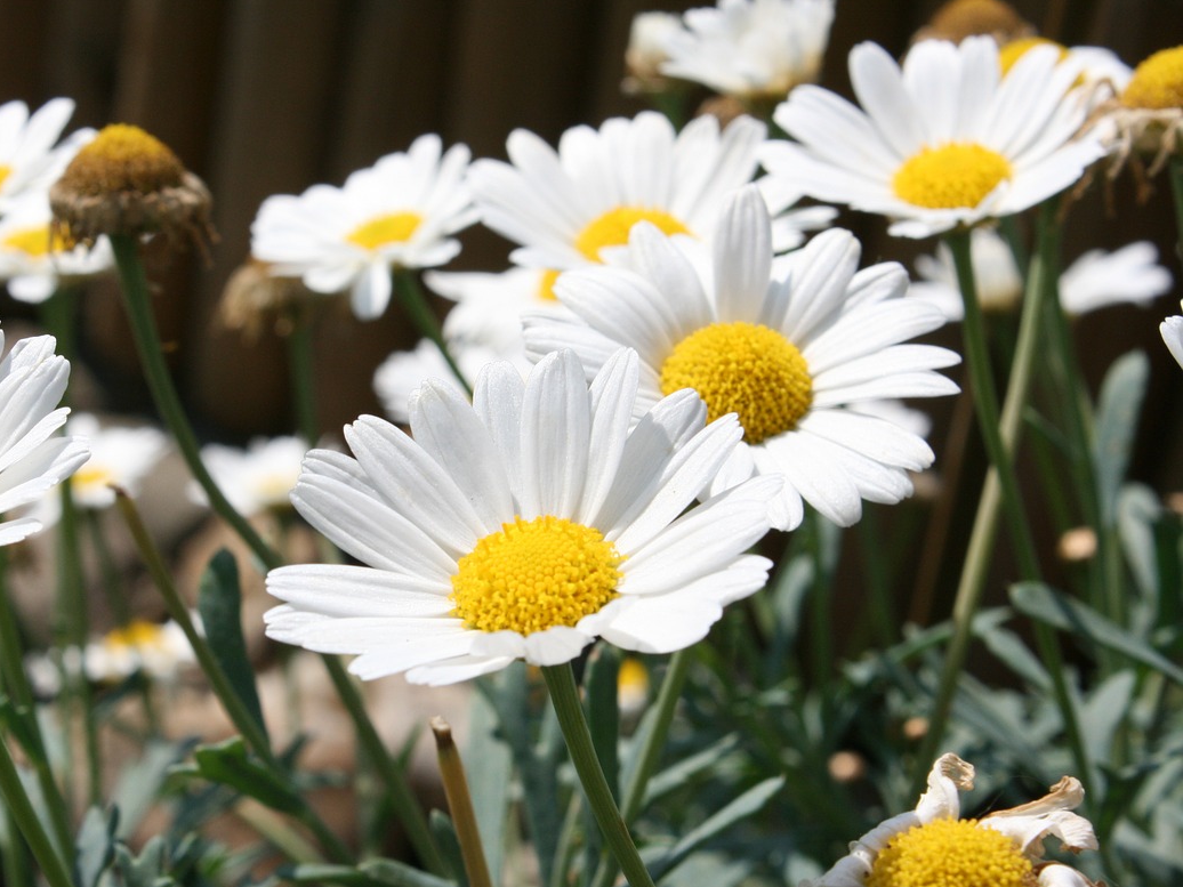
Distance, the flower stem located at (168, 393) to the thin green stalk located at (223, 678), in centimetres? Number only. 3.0
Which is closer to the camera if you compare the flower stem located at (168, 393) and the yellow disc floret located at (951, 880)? yellow disc floret
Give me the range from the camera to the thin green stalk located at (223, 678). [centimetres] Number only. 20.2
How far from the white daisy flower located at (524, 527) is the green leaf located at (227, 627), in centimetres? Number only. 5.0
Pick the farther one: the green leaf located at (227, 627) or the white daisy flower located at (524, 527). green leaf
